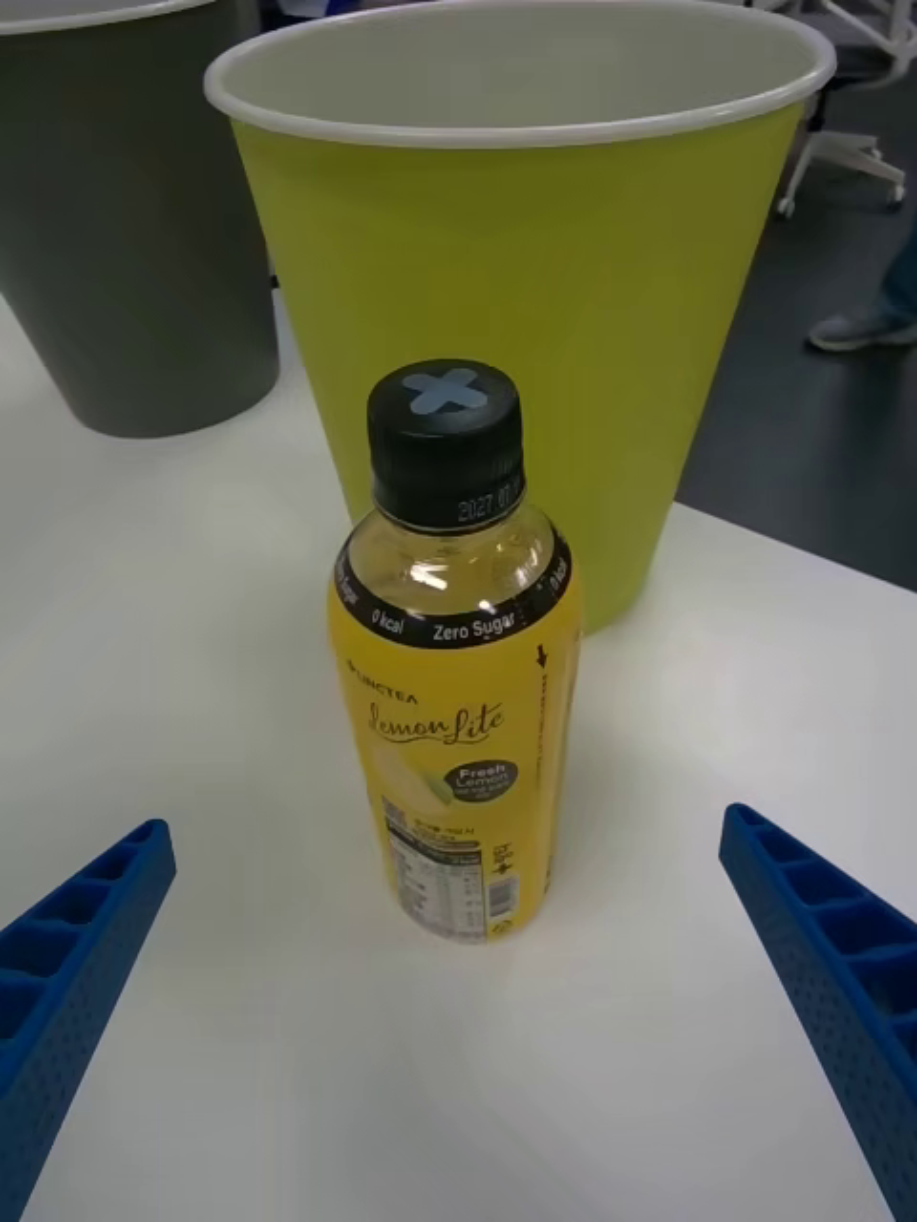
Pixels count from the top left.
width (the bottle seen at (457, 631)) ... 5.7 centimeters
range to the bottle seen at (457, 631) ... 15.7 centimeters
